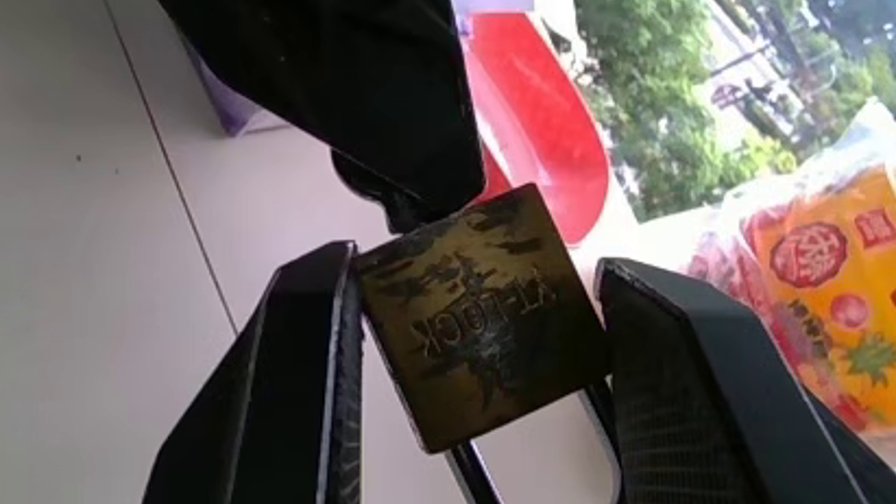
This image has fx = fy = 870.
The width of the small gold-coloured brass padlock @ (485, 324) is 24 mm.
